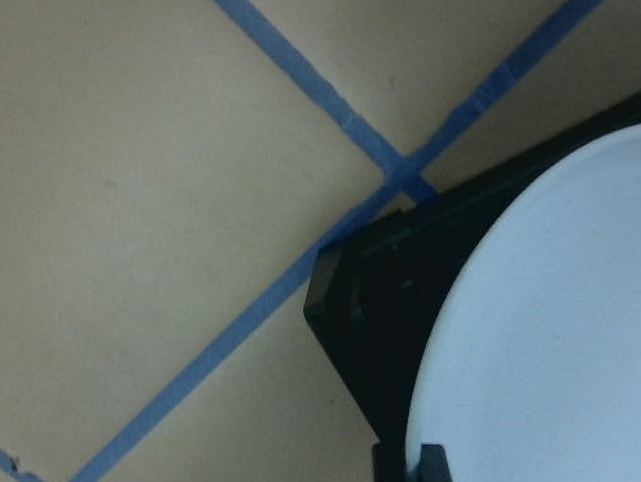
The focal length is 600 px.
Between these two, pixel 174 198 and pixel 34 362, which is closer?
pixel 174 198

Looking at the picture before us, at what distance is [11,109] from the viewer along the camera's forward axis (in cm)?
25.3

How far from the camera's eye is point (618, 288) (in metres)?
0.183

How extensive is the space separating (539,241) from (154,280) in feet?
0.552

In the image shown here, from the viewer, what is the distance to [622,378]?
0.186m

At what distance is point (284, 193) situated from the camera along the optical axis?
25.5 cm

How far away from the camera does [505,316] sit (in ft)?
0.577

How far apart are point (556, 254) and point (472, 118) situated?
8.3 cm

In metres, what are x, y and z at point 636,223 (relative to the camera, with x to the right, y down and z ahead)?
(0.097, -0.005, 0.179)

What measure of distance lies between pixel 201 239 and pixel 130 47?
3.18 inches

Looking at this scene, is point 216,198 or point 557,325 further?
point 216,198

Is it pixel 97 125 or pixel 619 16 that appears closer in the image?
pixel 619 16

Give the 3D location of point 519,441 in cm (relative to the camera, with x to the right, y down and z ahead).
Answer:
(6.2, 6.2, 18.2)

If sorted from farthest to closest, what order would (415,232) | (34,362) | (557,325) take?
(34,362) → (415,232) → (557,325)

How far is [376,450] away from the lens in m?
0.152

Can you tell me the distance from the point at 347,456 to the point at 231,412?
6.0 cm

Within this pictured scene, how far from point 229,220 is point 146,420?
10.7cm

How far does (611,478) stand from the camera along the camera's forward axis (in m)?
0.186

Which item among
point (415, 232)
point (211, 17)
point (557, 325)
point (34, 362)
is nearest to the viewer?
point (557, 325)

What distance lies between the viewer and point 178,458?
293 mm

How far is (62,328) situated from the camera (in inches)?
10.93

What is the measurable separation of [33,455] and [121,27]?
8.02 inches

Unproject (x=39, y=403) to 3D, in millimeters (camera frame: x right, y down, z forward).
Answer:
(-132, 77, 289)
